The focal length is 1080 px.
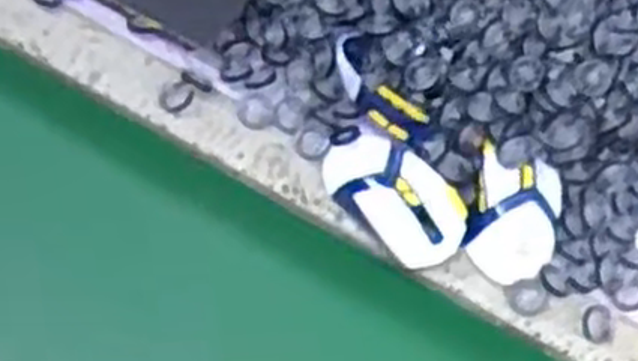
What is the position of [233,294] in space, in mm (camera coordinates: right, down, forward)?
(-62, 82, 774)

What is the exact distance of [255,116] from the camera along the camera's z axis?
2.667 feet

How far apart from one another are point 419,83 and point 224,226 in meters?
0.178

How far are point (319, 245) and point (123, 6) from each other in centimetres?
23.4

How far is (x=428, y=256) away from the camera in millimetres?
770

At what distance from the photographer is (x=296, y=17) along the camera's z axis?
825 millimetres

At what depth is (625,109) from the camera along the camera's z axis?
0.803 m

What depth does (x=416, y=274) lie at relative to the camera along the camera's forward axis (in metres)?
0.771

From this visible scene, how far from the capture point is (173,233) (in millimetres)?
785

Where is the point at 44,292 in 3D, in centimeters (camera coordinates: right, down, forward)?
(-20.1, 8.2, 78.7)

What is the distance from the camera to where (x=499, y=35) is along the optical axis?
2.614ft

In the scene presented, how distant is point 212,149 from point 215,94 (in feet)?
0.149

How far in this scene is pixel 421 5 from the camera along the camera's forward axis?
807 millimetres

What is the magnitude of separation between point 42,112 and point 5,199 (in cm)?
7.0

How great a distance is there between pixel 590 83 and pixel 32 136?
0.415m

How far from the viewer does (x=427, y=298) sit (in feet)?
2.504

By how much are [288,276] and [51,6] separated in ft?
0.901

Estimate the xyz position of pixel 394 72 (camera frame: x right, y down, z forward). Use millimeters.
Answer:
(55, -79, 800)
